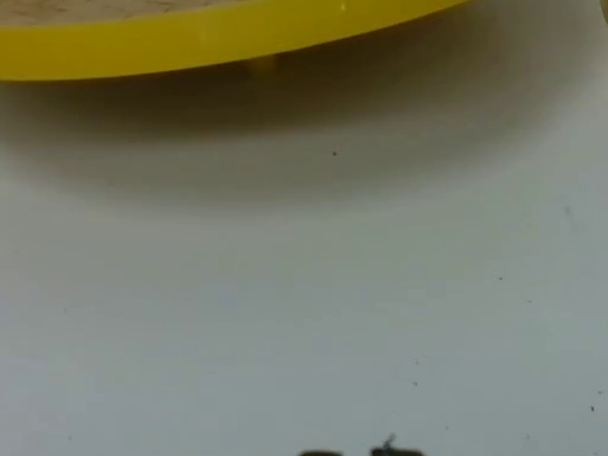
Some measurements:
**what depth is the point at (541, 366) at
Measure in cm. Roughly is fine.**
31 cm.

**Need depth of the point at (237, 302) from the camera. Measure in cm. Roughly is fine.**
34 cm.

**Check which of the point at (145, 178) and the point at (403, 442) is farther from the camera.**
The point at (145, 178).

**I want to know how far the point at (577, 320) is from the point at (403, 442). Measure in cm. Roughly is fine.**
7 cm.

